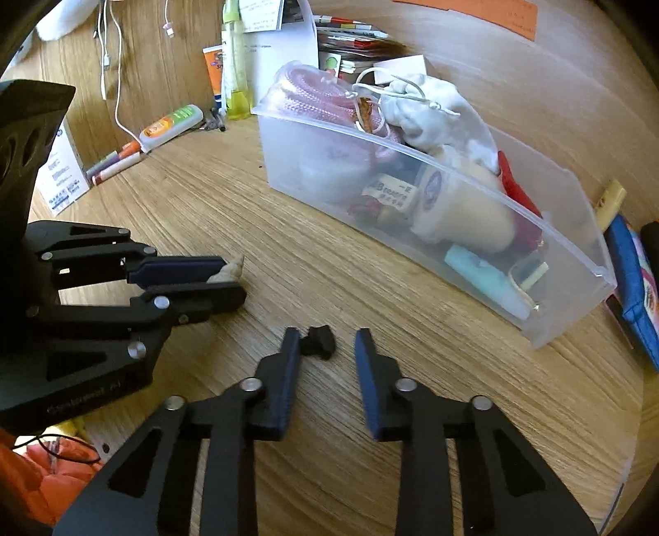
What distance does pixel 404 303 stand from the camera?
0.484 feet

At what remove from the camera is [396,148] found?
0.115 meters

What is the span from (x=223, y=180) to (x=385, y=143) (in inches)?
6.74

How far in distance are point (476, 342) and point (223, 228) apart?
19.3cm

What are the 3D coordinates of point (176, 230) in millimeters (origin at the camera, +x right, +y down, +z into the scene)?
(-122, -36, 181)

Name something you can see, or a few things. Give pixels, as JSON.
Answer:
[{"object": "white cable", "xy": [116, 111]}]

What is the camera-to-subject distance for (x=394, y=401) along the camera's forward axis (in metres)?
0.073

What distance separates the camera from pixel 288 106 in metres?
0.140

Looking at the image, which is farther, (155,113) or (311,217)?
(155,113)

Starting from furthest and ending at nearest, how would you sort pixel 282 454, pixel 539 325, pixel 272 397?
pixel 539 325 → pixel 282 454 → pixel 272 397

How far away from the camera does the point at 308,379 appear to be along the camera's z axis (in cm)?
11.9

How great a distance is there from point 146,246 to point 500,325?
0.730 ft

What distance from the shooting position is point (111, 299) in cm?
13.8

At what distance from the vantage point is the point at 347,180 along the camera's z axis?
6.10 inches

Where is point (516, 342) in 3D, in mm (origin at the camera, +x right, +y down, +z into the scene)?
(126, 45, 130)

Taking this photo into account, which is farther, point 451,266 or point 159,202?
point 159,202

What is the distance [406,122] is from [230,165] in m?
0.187

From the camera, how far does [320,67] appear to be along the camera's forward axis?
250 millimetres
